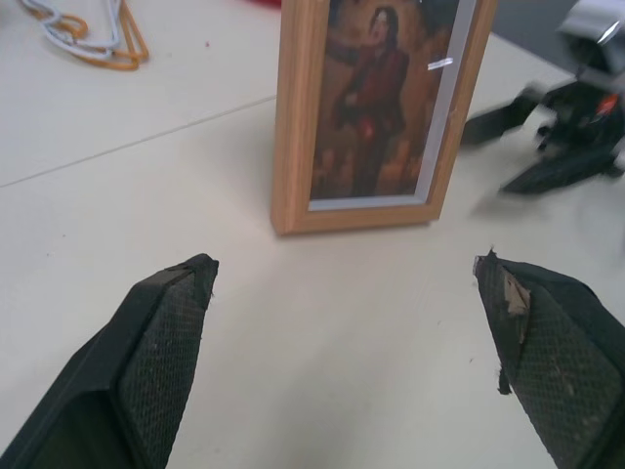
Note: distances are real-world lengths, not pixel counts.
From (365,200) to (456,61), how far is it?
0.097 metres

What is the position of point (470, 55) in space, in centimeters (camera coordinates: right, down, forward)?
(9.2, -10.5, 22.2)

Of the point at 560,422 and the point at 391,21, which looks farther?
the point at 391,21

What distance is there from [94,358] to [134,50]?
0.335 m

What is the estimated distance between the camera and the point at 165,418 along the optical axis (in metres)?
0.071

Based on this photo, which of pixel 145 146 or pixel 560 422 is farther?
pixel 145 146

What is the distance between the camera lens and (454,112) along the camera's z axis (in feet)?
0.777

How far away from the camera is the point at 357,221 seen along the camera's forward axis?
0.240 m

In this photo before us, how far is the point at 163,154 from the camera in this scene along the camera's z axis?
0.799 ft

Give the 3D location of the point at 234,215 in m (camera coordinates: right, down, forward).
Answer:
(-0.045, -0.012, 0.223)

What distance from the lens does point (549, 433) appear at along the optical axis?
7.0 centimetres

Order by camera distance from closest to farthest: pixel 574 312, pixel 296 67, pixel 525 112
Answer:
pixel 574 312
pixel 296 67
pixel 525 112

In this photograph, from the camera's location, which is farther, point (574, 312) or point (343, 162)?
point (343, 162)

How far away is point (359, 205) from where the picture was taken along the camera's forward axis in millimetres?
240

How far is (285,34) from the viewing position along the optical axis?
0.614 feet

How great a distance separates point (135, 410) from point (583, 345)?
0.074m

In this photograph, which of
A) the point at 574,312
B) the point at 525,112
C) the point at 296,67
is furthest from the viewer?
the point at 525,112

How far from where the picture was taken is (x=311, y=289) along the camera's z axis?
205 mm

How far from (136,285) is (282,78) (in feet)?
0.509

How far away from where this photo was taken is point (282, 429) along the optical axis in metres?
0.150

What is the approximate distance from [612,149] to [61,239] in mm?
345

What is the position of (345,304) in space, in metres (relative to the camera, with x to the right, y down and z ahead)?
(0.017, 0.036, 0.205)

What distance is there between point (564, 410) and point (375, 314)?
0.459 feet
